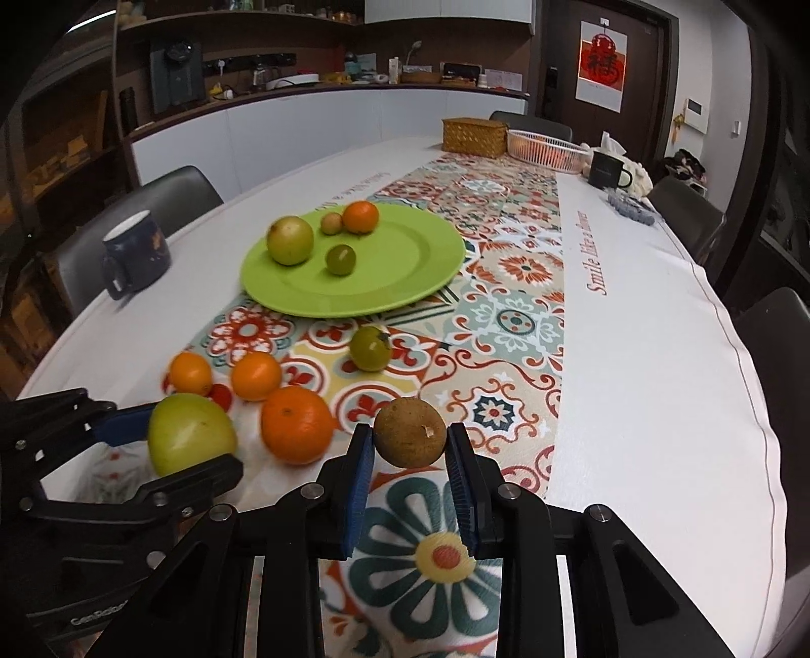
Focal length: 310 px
**Any idea how wide the brown round fruit near (409,430) is, in centimetres?**
2.7 cm

**What is the distance between the camera and the brown round fruit near (409,430), in centimetres?**
10.8 cm

**What's the depth of the wicker box near (465,135) in this frame, in centimetres?**
69.0 cm

